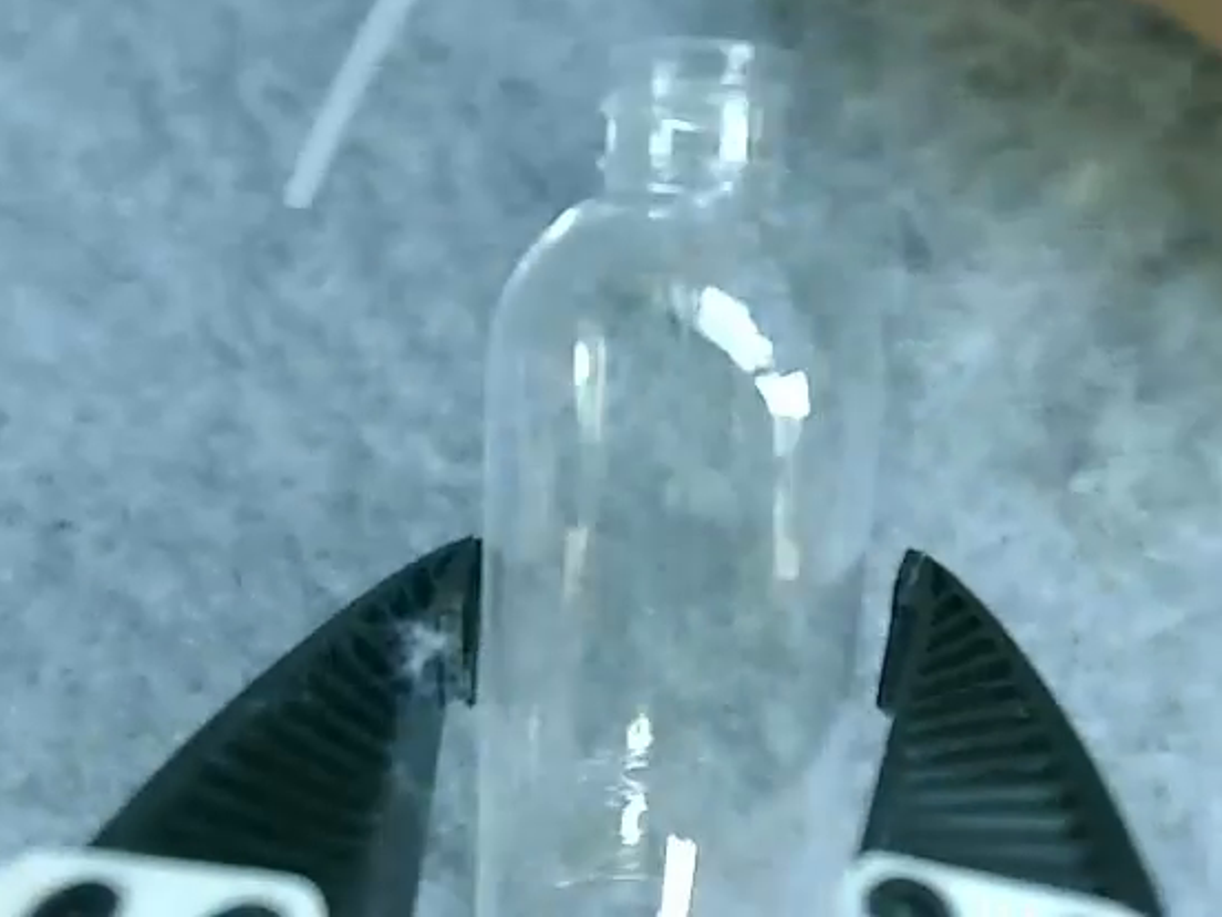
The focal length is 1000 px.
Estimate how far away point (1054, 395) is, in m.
0.127
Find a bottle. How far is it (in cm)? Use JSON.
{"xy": [596, 811], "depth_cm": 12.6}
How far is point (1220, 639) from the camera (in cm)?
13.4
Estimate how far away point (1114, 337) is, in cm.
12.5
